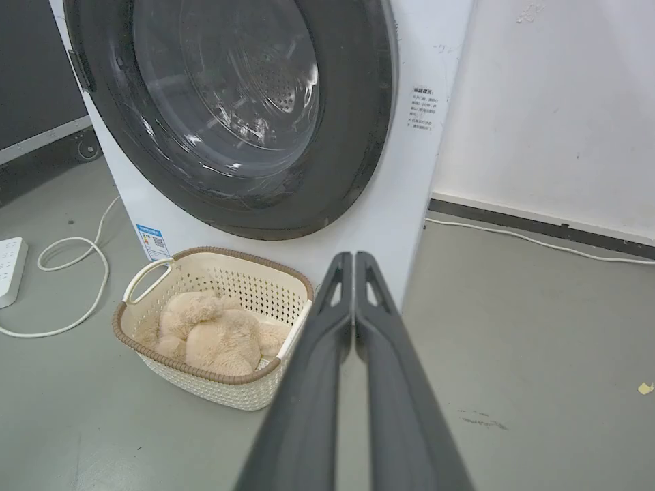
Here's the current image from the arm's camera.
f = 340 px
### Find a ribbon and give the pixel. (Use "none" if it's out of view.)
none

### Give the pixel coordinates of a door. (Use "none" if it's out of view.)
x=231, y=110

